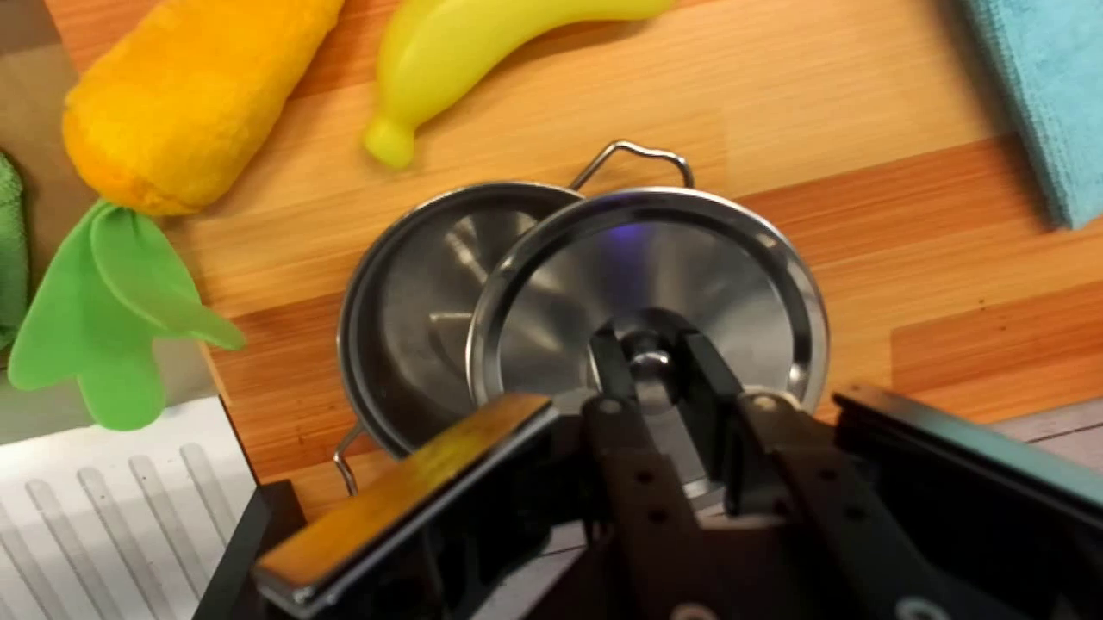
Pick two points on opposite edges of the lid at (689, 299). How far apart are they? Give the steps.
Physical span ≈ 9.4 cm
Edges: (479, 299), (821, 299)
Span in the image = 821 - 479 = 342 px
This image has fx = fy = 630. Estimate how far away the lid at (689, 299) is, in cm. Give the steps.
Depth = focal length × physical span / span in the image = 630 × 9.4 / 342 = 17.3 cm
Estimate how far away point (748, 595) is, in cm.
8.3
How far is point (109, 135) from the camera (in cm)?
15.3
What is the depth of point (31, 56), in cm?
25.2
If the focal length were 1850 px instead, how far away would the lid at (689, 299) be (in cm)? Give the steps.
Depth = focal length × physical span / span in the image = 1850 × 9.4 / 342 = 50.8 cm
